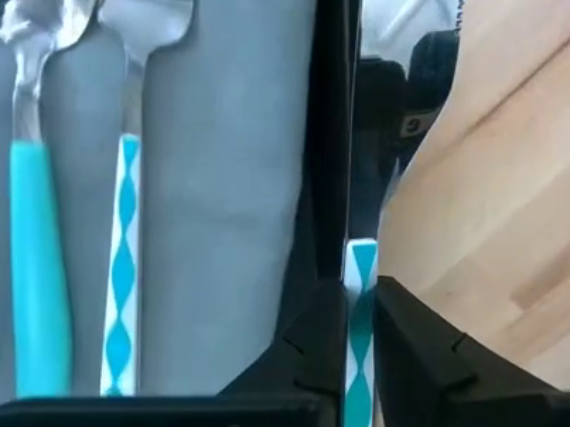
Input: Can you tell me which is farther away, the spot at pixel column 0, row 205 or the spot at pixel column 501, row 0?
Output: I'd go with the spot at pixel column 0, row 205.
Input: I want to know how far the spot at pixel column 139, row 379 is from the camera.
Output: It's 21.2 cm away.
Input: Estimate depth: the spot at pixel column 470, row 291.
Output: Its depth is about 19.8 cm.
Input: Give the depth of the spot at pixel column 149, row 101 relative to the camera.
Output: I'd say 16.4 cm.
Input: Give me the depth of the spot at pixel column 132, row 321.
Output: The camera is 19.1 cm from the spot at pixel column 132, row 321.
